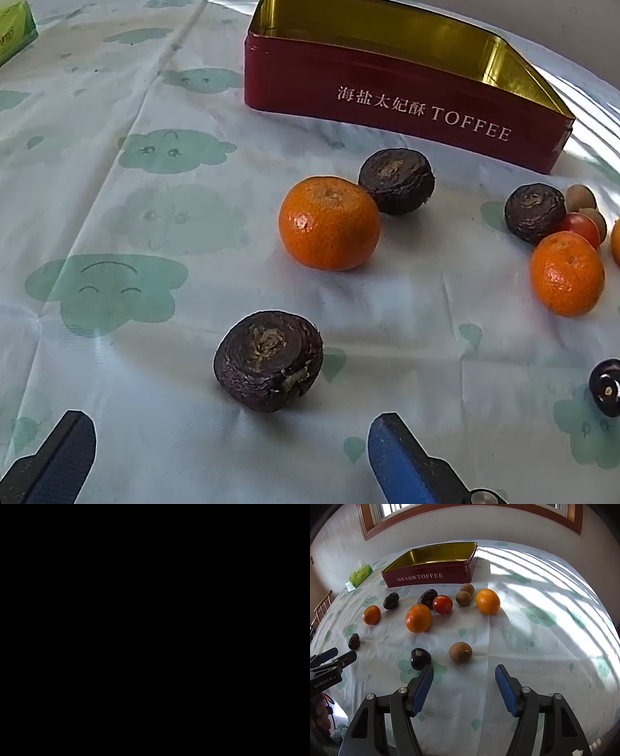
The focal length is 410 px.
how about the dark wrinkled fruit at 269,361, is it farther than 8 centimeters from the camera
True or false?
True
What is the distance between the camera and the spot at pixel 272,114? A rough figure will do. Tell me briefly.
It's about 25 centimeters away.
Find out if the spot at pixel 362,180 is farther than 10 centimeters from the camera
True or false?
True
